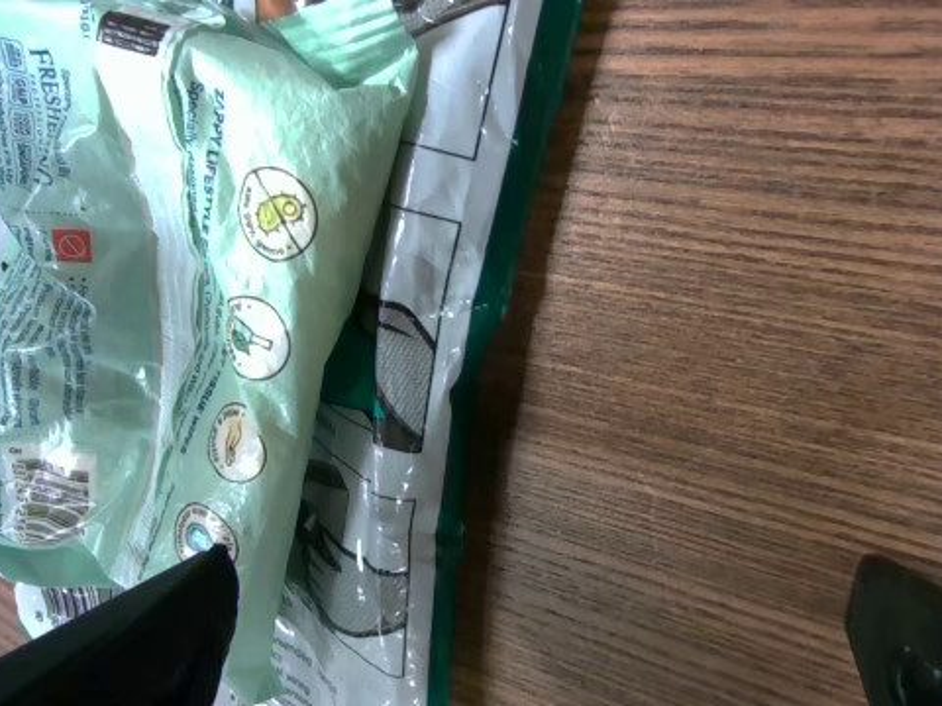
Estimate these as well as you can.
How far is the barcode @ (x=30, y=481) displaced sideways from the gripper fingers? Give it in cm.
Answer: 10.1 cm to the left
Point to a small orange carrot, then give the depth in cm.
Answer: I don't see any small orange carrot in this image.
